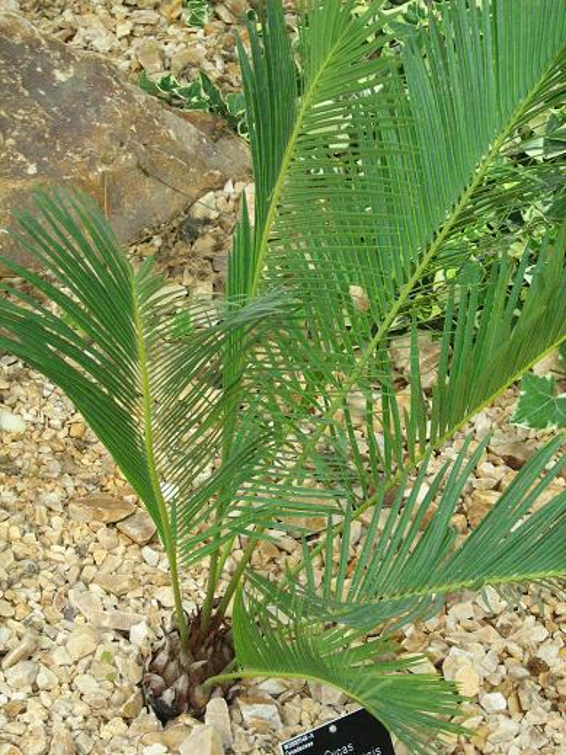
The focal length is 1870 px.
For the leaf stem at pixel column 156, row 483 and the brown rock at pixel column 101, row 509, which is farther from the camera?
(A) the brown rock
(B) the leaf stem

A

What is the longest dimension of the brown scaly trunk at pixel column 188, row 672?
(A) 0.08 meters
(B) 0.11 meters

B

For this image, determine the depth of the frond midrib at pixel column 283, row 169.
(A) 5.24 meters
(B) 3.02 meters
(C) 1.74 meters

C

